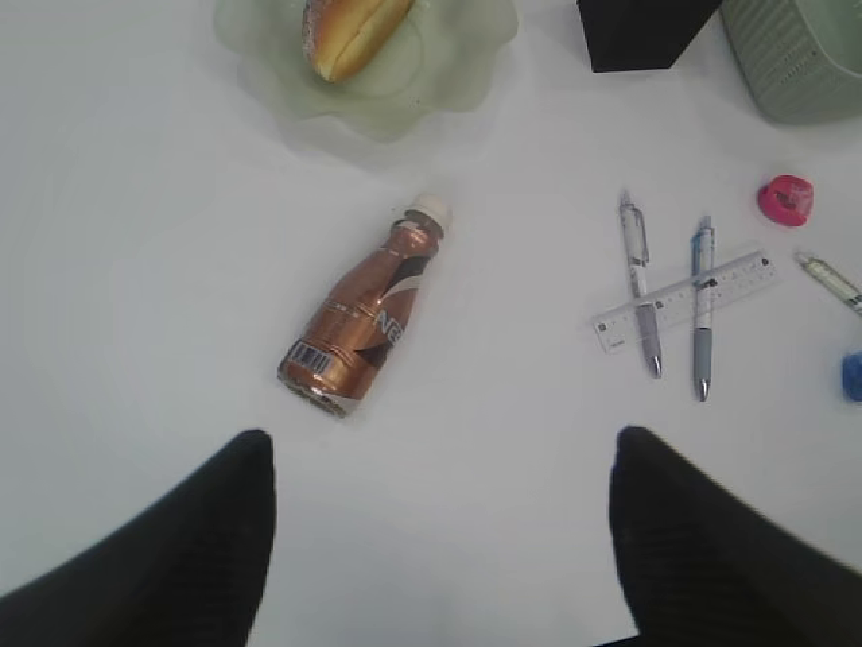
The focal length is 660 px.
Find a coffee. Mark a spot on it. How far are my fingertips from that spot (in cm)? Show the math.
Where the fingertips would meet: pixel (444, 476), depth ≈ 12.0 cm
Coffee: pixel (365, 314), depth ≈ 42.2 cm
Ahead = object depth - fingertip depth = 42.2 - 12.0 = 30.2 cm
Right of the fingertips ≈ -4.5 cm
Down from the fingertips ≈ -2.4 cm
Straight-line distance = sqrt(ahead^2 + right^2 + down^2) = sqrt(30.2^2 + (-4.5)^2 + (-2.4)^2) = 30.6 cm
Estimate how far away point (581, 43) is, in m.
0.566
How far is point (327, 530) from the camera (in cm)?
44.0
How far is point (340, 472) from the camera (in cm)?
45.0
